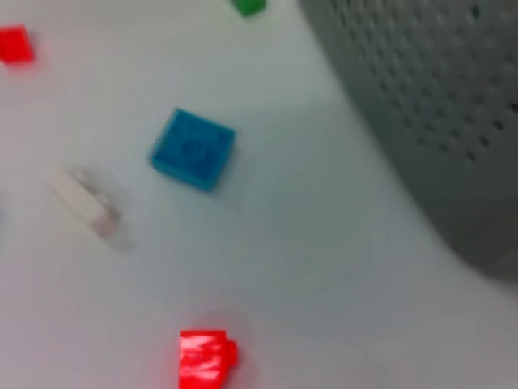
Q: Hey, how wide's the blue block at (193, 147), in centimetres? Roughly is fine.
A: 3
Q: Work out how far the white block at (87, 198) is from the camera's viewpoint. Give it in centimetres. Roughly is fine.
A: 22
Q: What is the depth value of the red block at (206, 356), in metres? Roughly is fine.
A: 0.18
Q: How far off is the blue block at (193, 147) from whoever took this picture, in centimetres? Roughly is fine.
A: 23
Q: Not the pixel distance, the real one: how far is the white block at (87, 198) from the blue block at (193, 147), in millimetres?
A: 52
